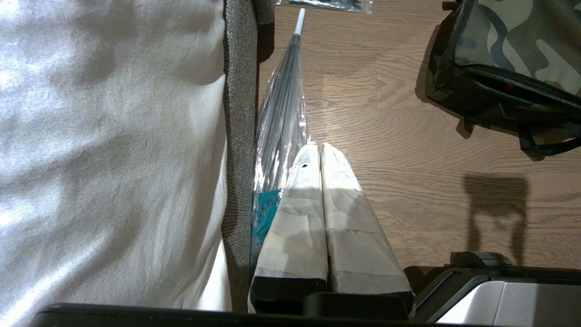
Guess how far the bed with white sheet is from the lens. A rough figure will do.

It's roughly 135 mm from the lens.

